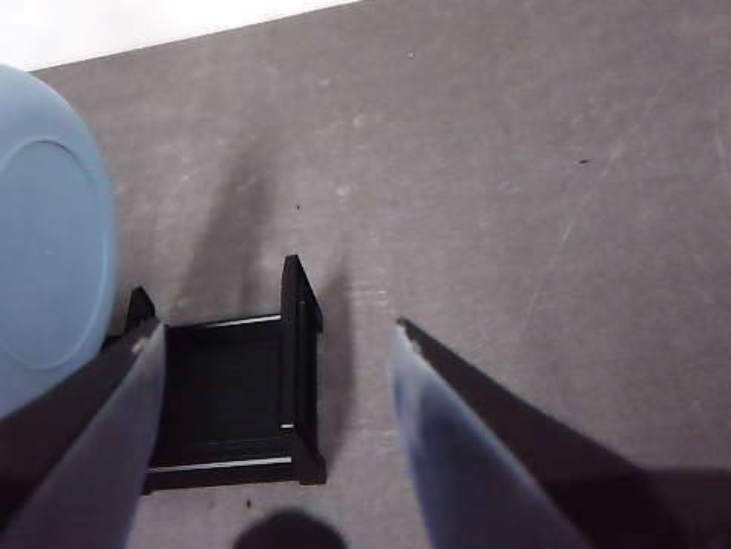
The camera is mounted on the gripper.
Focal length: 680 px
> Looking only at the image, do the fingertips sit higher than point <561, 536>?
Yes
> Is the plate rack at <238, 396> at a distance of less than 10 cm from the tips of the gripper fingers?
No
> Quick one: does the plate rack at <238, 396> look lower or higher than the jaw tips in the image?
Lower
